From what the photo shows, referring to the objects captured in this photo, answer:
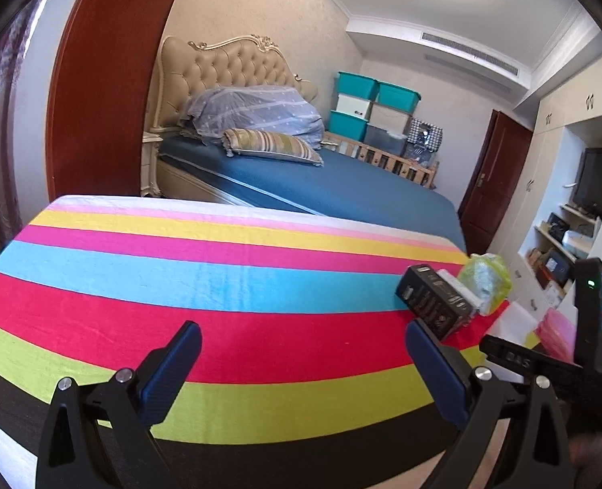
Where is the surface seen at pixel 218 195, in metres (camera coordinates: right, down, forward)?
(-0.436, -0.259, 1.242)

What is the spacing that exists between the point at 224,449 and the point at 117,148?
0.62 metres

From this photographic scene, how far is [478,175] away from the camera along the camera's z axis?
287.9cm

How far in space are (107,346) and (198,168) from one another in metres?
1.33

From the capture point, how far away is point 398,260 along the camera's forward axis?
1.178ft

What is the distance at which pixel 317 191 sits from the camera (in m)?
0.99

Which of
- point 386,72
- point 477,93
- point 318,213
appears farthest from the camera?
point 386,72

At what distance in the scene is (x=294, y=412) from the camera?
13.4 centimetres

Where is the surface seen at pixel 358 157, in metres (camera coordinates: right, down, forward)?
(0.787, -1.190, 3.195)

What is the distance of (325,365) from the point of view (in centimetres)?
17.5

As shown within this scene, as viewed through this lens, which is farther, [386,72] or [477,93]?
[386,72]

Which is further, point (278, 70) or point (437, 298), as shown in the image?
point (278, 70)

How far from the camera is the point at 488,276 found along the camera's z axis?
26.7cm

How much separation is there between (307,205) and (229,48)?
64.72 inches

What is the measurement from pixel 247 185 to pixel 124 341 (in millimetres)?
1051

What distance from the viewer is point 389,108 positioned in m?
2.77

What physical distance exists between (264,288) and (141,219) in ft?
0.66

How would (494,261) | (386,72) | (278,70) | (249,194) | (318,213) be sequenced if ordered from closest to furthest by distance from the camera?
(494,261)
(318,213)
(249,194)
(278,70)
(386,72)

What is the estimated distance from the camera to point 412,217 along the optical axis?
1.04 meters

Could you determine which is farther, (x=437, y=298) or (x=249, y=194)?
(x=249, y=194)

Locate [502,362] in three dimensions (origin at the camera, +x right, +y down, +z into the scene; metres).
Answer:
(0.157, 0.090, 0.129)

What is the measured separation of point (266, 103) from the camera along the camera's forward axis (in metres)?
1.58

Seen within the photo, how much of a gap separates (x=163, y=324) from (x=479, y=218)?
4.02 metres
